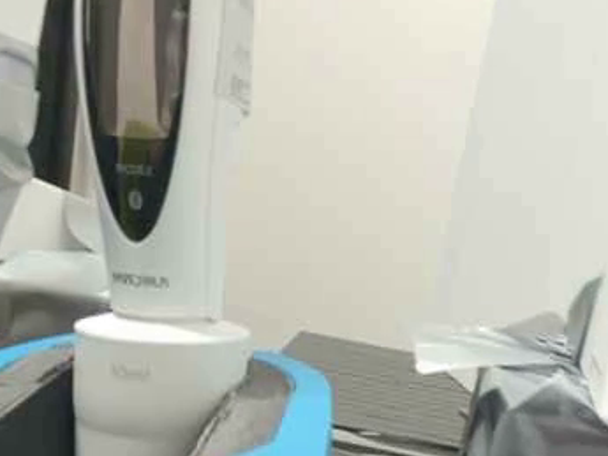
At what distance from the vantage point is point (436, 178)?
1117mm

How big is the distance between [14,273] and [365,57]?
89.3 cm

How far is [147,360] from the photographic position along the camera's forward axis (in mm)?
112

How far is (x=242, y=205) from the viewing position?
3.953 ft

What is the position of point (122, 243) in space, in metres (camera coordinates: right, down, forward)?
(-0.026, 0.003, 0.117)

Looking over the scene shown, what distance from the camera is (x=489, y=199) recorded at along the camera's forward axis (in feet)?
1.640

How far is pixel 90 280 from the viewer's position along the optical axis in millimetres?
322

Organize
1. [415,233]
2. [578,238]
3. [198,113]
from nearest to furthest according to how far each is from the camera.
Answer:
[198,113] < [578,238] < [415,233]

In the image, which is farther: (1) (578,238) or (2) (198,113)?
(1) (578,238)

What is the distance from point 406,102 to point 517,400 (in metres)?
0.918

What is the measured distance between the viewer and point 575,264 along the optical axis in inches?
15.16

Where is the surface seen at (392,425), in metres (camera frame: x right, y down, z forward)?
(0.062, 0.140, 0.532)

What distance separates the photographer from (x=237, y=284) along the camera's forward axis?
120.6 cm

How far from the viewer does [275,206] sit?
1.189 meters

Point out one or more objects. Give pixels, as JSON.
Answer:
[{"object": "dark oval display", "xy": [134, 67]}]

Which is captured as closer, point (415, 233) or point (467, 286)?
point (467, 286)

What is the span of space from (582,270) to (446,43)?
2.578 ft

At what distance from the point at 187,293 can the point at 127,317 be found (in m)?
0.010
